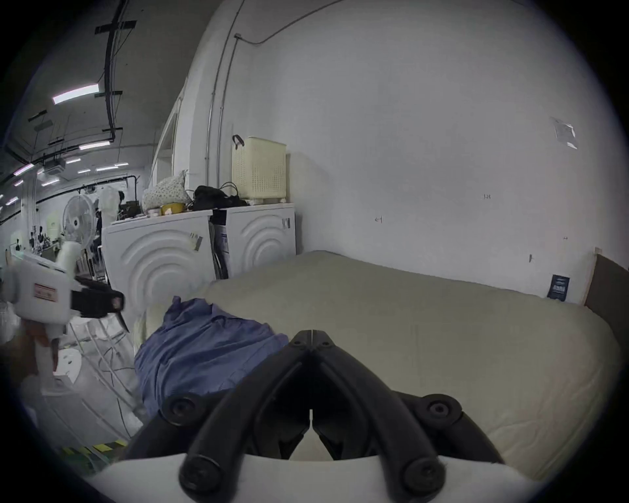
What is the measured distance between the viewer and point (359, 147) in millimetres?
1067

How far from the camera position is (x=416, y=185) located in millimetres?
909

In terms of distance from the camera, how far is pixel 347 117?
41.60 inches

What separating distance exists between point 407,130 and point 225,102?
1807mm

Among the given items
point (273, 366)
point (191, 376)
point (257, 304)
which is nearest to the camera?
point (273, 366)

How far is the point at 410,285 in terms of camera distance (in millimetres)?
760

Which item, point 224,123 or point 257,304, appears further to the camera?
point 224,123

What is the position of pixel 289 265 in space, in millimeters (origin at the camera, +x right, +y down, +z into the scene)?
(-141, 77, 1030)

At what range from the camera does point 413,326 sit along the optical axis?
477mm

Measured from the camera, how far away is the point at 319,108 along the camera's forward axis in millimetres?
1164

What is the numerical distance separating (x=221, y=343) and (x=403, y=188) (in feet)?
3.67

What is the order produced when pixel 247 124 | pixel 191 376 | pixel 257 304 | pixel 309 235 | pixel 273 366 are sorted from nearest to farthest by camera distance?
pixel 273 366, pixel 191 376, pixel 257 304, pixel 309 235, pixel 247 124

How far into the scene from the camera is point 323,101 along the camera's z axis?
1124 millimetres

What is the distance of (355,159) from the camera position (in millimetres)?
1101

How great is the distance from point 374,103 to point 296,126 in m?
0.68

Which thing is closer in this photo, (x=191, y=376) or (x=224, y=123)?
(x=191, y=376)

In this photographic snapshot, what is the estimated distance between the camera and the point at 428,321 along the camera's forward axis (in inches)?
19.50

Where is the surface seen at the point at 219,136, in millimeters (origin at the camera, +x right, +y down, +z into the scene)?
(-955, -1164, 1489)

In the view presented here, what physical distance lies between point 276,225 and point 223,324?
814 mm

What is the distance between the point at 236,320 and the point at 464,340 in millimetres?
684

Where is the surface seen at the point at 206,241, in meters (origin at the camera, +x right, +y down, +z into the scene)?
(-0.543, -0.051, 0.839)

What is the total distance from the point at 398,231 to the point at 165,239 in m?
1.23

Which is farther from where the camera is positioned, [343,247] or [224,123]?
[224,123]
